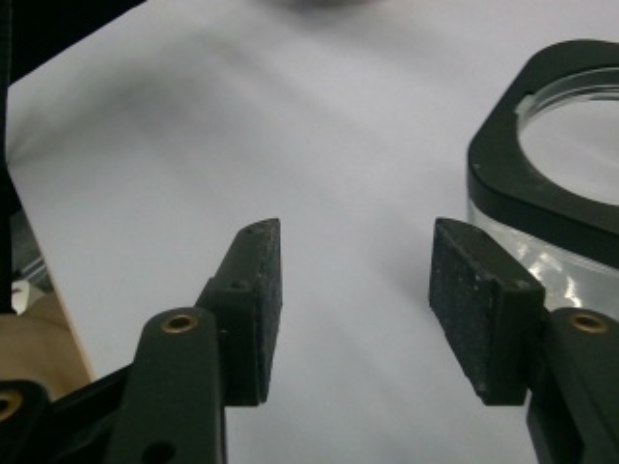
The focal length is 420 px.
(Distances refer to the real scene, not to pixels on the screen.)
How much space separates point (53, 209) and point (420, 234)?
0.264 m

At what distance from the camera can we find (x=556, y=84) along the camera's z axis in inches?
5.24

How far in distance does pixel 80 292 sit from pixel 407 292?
0.645 feet

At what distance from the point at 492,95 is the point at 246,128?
16.1cm

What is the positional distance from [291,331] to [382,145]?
4.80 inches

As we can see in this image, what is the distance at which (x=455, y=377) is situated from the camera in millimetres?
170

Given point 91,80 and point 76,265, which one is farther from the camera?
point 91,80

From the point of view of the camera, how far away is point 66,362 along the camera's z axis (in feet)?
0.899

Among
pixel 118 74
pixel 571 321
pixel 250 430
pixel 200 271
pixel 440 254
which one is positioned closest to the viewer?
pixel 571 321

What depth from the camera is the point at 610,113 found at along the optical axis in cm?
21.5

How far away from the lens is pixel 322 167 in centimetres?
25.6

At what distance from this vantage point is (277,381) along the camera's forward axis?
19.2cm

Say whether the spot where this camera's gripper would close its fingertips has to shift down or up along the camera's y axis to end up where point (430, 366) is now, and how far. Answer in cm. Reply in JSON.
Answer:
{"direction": "down", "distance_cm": 5.0}

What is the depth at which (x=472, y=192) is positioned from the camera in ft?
0.417

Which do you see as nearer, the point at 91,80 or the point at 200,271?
the point at 200,271

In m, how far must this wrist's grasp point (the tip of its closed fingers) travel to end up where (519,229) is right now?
0.050

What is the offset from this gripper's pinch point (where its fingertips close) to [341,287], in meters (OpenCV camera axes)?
(0.003, 0.021, 0.096)

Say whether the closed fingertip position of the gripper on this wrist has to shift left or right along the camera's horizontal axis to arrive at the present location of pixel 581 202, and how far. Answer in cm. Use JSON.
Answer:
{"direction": "right", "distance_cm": 5.8}

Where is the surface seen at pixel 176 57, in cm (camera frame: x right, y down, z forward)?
(-11.7, -15.5, 37.5)

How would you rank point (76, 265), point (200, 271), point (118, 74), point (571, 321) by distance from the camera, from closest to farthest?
1. point (571, 321)
2. point (200, 271)
3. point (76, 265)
4. point (118, 74)

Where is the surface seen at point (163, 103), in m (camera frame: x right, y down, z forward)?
(-0.117, -0.104, 0.342)

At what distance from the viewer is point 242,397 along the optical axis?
0.251 feet

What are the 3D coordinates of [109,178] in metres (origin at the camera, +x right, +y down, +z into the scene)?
(-0.146, -0.039, 0.311)

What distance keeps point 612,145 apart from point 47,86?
1.525 feet

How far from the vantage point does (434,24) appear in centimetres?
29.8

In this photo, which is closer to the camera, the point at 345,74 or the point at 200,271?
the point at 200,271

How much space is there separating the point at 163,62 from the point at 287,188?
0.208 m
